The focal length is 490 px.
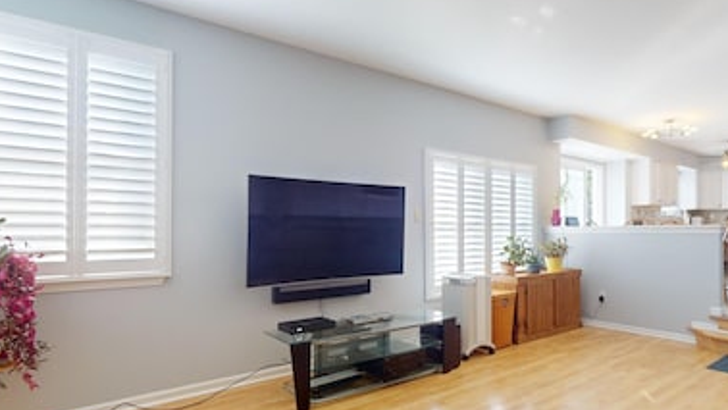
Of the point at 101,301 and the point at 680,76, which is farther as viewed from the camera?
the point at 680,76

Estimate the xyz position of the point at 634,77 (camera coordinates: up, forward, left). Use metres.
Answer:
(1.18, 4.18, -2.51)

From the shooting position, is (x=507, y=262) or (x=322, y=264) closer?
(x=322, y=264)

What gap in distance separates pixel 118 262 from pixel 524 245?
384 cm

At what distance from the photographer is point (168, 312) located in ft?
11.3

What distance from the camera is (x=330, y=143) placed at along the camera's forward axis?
13.6 feet

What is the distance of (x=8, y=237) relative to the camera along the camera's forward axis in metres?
2.96

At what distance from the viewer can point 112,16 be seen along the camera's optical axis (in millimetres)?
3373

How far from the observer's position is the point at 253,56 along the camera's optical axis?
3.84 m

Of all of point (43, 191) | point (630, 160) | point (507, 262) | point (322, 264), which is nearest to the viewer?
point (43, 191)

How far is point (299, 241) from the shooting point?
12.1 feet

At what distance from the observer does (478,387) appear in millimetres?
3415

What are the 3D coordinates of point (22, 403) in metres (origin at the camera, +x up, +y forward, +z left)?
(-1.11, 3.03, 1.85)

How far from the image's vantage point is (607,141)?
6.13m

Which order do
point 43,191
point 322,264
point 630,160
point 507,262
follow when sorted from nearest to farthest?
1. point 43,191
2. point 322,264
3. point 507,262
4. point 630,160

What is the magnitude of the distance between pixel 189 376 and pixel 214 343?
25 cm

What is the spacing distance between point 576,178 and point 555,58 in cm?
372

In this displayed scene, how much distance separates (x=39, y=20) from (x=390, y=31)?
207 cm

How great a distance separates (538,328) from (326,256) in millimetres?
2495

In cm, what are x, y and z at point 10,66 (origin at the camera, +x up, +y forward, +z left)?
(75, 308, 189)

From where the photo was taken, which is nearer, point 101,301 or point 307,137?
point 101,301

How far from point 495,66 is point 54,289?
351 centimetres

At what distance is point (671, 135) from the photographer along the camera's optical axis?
19.6 ft
